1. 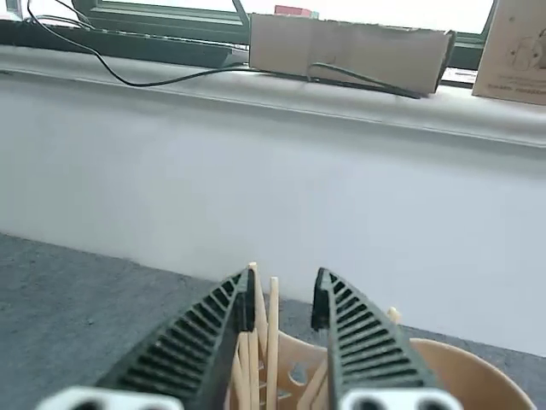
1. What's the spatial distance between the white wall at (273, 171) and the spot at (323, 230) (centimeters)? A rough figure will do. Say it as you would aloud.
nine centimetres
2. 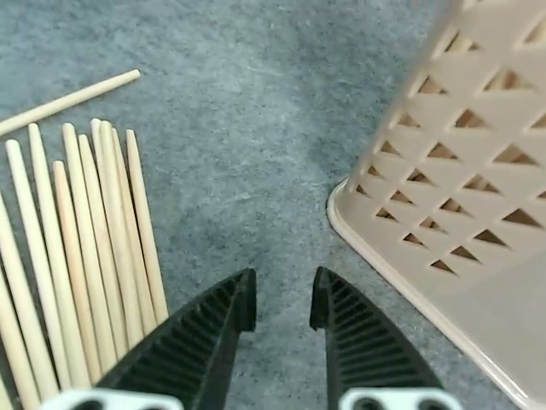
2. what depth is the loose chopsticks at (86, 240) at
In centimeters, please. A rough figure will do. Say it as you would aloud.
seventeen centimetres
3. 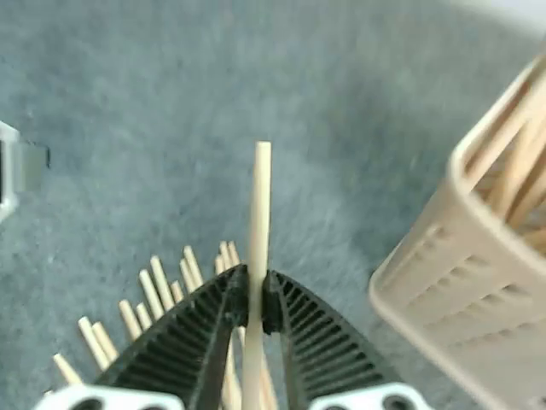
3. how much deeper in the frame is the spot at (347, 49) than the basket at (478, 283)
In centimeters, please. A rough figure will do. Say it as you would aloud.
twenty-one centimetres
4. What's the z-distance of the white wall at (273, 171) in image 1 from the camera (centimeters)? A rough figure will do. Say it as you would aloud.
forty-four centimetres
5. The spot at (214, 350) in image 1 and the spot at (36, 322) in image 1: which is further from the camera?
the spot at (36, 322) in image 1
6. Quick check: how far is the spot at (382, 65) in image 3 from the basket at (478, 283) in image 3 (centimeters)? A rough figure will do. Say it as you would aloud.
twenty-six centimetres
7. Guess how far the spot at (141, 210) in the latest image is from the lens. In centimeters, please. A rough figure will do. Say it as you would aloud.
twenty-nine centimetres
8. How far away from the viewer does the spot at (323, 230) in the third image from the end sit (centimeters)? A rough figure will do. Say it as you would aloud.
forty-five centimetres
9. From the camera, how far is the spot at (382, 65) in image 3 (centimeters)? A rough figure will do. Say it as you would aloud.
thirty-five centimetres
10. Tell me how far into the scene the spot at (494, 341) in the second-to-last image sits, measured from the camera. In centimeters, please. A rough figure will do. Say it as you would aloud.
sixteen centimetres
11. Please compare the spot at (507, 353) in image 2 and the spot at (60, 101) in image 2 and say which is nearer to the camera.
the spot at (507, 353) in image 2
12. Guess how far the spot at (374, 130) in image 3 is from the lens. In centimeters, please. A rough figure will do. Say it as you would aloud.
thirty-two centimetres
